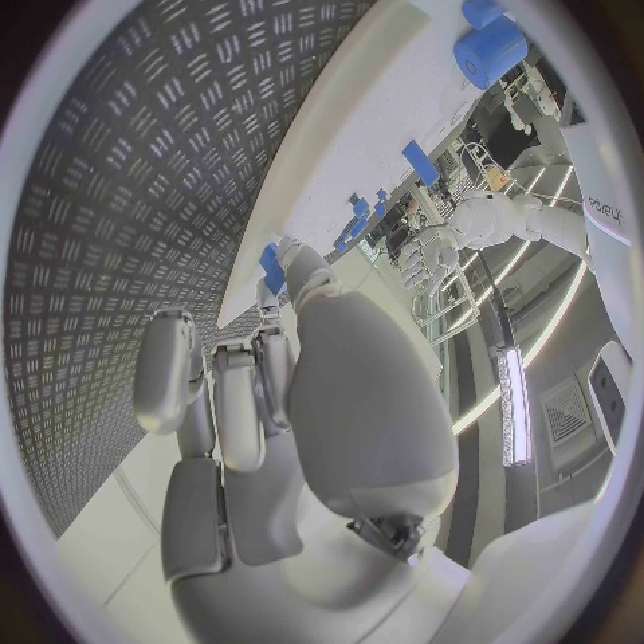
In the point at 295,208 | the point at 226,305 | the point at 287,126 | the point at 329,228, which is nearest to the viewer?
the point at 287,126

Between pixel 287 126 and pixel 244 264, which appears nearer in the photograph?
pixel 287 126

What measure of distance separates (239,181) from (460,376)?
3.377 meters

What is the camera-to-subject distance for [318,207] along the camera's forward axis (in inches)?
4.19

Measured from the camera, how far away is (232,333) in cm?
24.0

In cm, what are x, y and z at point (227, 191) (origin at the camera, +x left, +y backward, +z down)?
(3.8, -6.5, -4.5)

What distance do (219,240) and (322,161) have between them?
0.202ft

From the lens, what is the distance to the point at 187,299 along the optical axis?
9.7 centimetres

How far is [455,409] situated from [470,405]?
239 mm

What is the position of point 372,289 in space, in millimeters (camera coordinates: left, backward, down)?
(-458, -1429, -212)

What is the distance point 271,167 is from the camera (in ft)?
0.239

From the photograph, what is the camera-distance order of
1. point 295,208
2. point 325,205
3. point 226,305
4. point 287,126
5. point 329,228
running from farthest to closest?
1. point 329,228
2. point 226,305
3. point 325,205
4. point 295,208
5. point 287,126

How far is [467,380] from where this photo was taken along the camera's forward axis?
2.177 meters

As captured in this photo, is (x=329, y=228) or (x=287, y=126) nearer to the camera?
(x=287, y=126)

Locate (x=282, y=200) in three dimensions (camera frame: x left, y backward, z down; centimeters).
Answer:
(1.6, -8.0, -4.7)

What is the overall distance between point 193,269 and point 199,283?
0.051ft

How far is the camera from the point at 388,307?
4.453 ft

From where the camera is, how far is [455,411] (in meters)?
2.085

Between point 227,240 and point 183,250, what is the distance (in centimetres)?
2.8

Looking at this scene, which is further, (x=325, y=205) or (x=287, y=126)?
(x=325, y=205)

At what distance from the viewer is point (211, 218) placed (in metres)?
0.069

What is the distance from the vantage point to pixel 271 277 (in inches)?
4.83

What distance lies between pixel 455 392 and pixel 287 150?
10.696 feet
